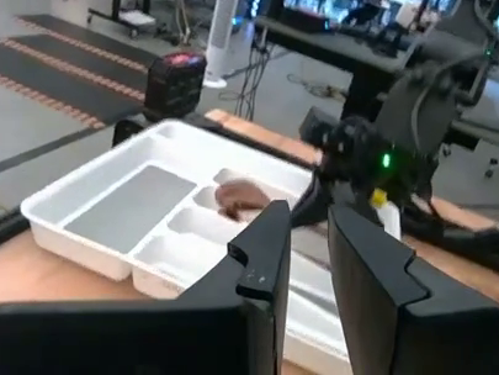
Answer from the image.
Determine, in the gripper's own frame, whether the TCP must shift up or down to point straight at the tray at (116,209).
down
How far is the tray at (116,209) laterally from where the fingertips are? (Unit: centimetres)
21.5 cm left
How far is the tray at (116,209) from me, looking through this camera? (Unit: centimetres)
49.8 cm
